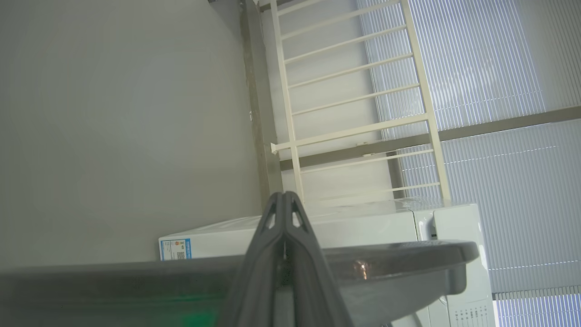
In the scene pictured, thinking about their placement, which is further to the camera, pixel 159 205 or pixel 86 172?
pixel 159 205

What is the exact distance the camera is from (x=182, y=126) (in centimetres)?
80.5

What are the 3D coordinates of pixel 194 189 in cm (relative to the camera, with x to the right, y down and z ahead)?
(-34.0, 11.3, 79.9)

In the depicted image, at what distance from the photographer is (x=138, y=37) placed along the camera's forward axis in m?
0.684

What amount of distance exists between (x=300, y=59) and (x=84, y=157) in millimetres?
1112

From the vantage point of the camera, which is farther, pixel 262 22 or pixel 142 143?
pixel 262 22

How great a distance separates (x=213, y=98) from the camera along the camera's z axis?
0.992 m

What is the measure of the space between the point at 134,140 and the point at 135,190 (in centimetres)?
14.1

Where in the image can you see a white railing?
(354, 132)

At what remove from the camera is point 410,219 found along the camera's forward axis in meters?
0.444

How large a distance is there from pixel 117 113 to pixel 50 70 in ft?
0.518

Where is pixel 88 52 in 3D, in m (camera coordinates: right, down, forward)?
(-0.507, -0.269, 0.539)

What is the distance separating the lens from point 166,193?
0.691 metres

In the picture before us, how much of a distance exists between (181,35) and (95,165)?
630 millimetres

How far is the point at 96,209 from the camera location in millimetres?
498

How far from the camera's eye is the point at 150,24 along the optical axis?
0.737 metres

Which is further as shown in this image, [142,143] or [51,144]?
[142,143]

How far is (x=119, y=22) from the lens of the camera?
0.630 meters
